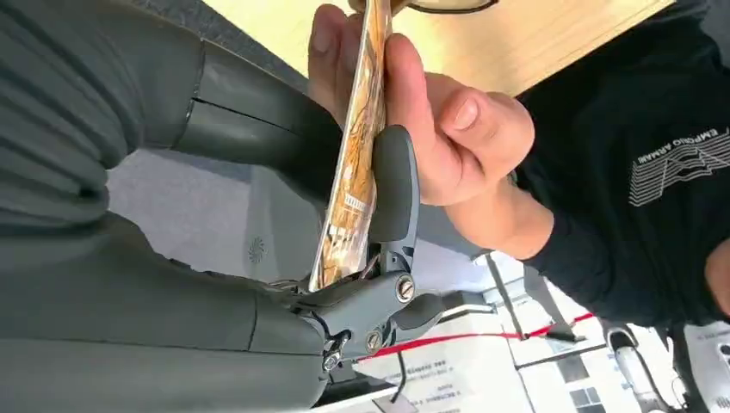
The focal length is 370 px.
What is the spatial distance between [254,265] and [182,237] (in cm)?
117.2

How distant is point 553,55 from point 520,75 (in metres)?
0.042

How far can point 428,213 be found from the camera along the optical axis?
8.730 feet

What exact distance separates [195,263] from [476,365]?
12.460ft

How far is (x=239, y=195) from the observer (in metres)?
1.971

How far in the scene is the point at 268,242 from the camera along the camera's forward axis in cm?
127.6

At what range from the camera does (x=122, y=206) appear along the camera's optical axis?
5.999 feet

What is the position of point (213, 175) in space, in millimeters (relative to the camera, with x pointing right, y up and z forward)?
(-722, 158, 1769)

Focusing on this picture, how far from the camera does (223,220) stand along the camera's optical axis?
2.165m

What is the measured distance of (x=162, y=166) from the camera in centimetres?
162.6

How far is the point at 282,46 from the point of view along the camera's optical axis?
0.342 m

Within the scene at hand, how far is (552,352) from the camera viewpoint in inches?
182.86

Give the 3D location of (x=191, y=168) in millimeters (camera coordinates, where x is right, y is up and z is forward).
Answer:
(-788, 185, 1680)

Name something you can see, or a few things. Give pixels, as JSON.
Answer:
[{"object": "thin card", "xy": [351, 164]}]

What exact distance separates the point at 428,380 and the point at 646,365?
3894mm
